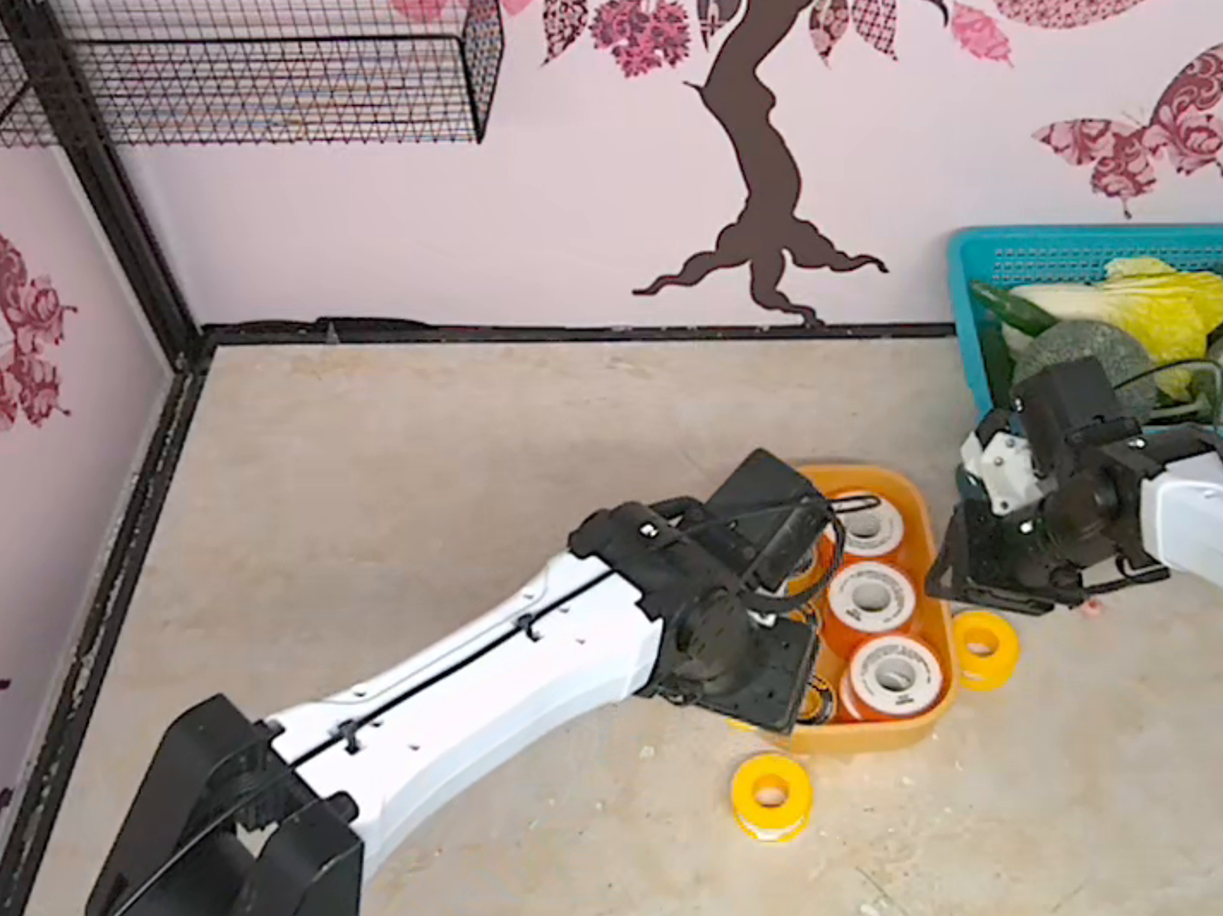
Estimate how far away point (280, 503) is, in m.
1.116
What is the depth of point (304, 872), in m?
0.435
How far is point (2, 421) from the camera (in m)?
0.983
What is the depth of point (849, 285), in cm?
124.4
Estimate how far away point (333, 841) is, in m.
0.445
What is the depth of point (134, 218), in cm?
113.5
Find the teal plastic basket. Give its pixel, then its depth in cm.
(1018, 259), 119.3 cm
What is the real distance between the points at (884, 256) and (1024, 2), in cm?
28.7
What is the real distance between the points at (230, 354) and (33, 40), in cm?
34.3
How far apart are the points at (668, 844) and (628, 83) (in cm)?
63.7
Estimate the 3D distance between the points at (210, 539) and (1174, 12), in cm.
93.3
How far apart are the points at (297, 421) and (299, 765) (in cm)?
76.2
